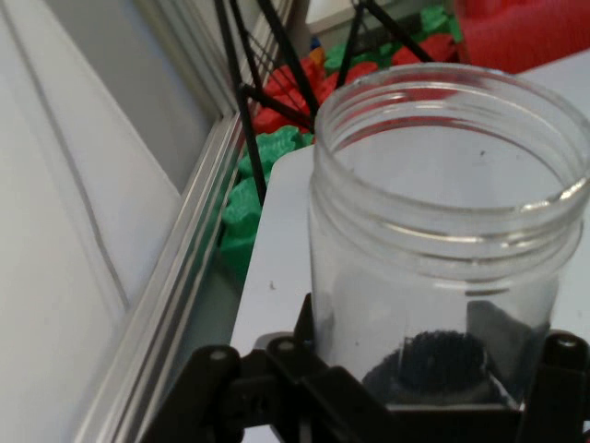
> Tell me the distance between the camera and the spot at column 200, row 70.
A) 70 centimeters
B) 46 centimeters
C) 109 centimeters
D) 168 centimeters
C)
> distance from camera to the spot at column 85, row 389?
A) 68 centimeters
B) 48 centimeters
A)
> Let me check the distance from the spot at column 85, row 389 to the spot at column 118, row 288.
A) 30 centimeters
B) 14 centimeters
B)
> What's the camera's distance to the spot at column 293, row 25?
A) 92 centimeters
B) 159 centimeters
B)
> Find the depth of the spot at column 275, row 150.
A) 100 centimeters
B) 211 centimeters
A)
> Distance of the spot at column 89, row 346 from the lens?
A) 70 centimeters
B) 25 centimeters
C) 42 centimeters
D) 15 centimeters
A)
> What is the depth value of the spot at column 96, row 130?
A) 80 centimeters
B) 53 centimeters
A)
